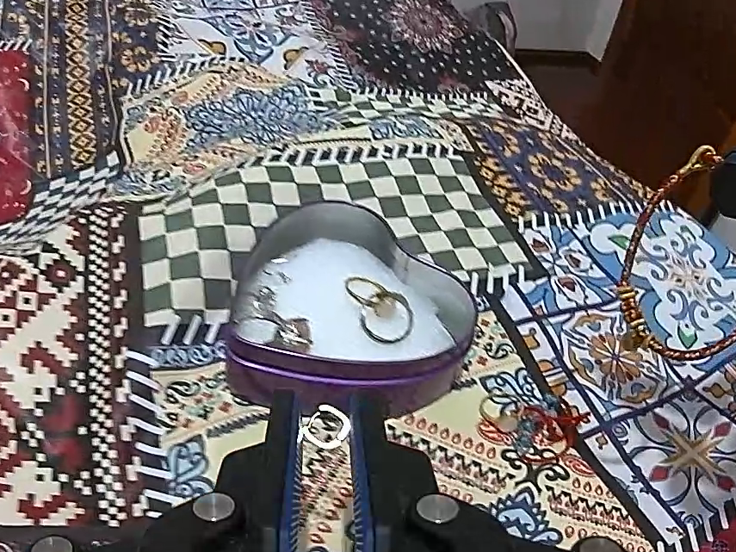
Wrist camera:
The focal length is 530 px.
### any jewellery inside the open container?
Yes, there is.

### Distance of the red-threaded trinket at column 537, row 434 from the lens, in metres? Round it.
~0.20 meters.

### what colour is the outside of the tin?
Purple

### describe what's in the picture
A gripper is over a patterned patchwork cloth with an open heart-shaped tin holding rings and other small jewellery, and a few corded trinkets lie to the right.

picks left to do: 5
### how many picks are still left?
There are 5 picks left.

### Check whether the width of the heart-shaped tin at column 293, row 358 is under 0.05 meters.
Nope.

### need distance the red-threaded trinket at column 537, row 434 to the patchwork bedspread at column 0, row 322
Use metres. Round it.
~0.24 meters.

